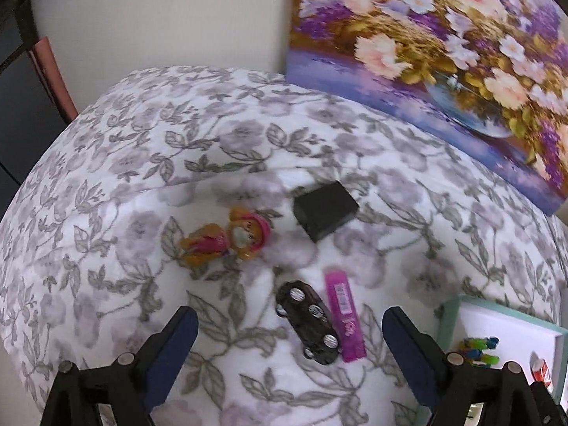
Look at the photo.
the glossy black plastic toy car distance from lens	170mm
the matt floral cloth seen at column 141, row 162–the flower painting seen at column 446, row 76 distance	458mm
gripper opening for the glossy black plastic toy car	31mm
